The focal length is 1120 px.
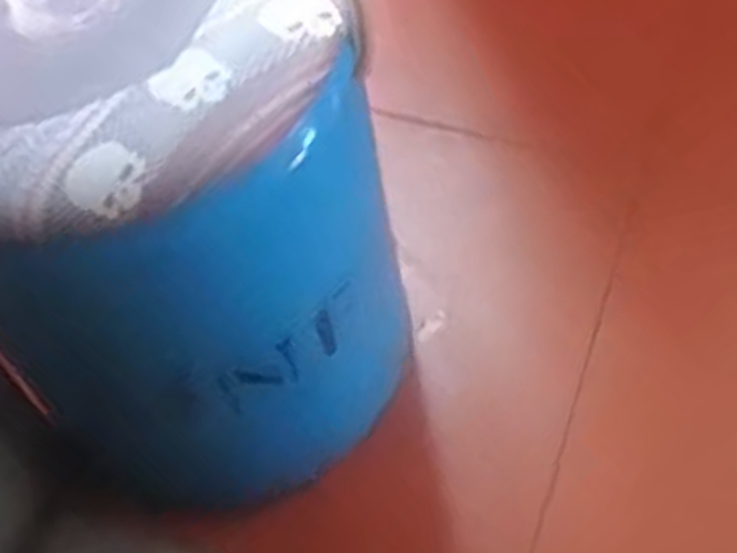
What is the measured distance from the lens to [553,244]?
0.98 metres

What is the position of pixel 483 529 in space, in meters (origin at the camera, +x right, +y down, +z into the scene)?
(0.091, 0.195, 0.882)

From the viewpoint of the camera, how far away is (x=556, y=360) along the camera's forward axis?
941mm

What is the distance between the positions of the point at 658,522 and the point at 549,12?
1.686 ft

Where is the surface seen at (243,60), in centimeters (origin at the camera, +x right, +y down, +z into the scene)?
(-6.8, -12.0, 62.3)

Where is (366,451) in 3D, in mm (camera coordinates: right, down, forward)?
(0, 139, 916)

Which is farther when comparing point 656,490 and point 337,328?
point 656,490

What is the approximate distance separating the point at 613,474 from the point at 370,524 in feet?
0.64

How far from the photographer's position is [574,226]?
0.98 meters

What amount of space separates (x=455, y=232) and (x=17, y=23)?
18.26 inches

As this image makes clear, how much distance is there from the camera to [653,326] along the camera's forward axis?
0.93m

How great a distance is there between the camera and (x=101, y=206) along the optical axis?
0.60m

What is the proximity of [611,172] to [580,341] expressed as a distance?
161 millimetres

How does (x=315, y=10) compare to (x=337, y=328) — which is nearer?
(x=315, y=10)

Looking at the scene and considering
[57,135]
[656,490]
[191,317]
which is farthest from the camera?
[656,490]

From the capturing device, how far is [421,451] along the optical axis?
91.2 centimetres

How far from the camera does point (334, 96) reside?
676mm

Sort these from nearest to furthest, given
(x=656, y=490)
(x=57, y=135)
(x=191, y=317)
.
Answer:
(x=57, y=135) → (x=191, y=317) → (x=656, y=490)

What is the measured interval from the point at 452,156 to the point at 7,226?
496 mm

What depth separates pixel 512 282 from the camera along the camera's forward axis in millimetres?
977

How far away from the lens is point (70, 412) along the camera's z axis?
831 millimetres

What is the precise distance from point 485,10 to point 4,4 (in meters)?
0.58
